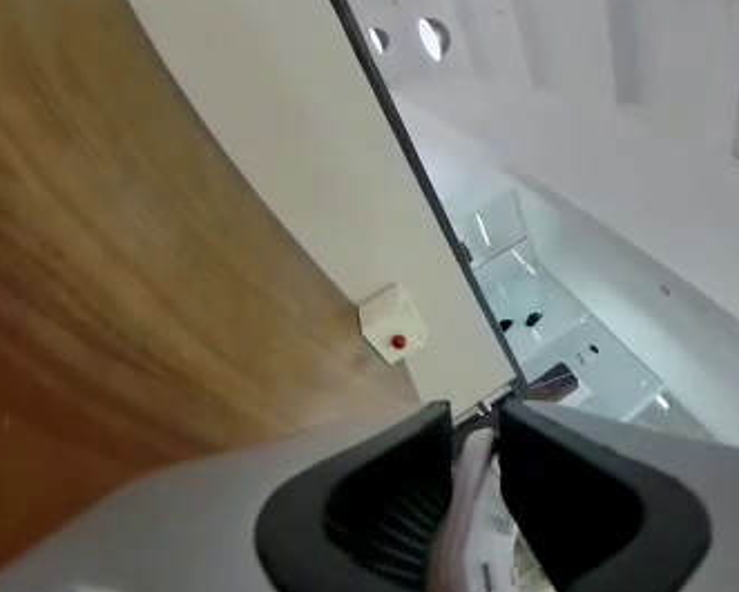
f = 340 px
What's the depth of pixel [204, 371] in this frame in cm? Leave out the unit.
27.0
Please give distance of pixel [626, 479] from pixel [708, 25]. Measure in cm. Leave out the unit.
324.0
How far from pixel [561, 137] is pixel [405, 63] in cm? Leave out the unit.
328.6
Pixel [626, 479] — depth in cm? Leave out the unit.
5.5
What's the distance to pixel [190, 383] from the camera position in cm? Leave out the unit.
25.1
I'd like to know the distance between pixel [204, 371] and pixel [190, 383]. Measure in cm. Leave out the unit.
2.0
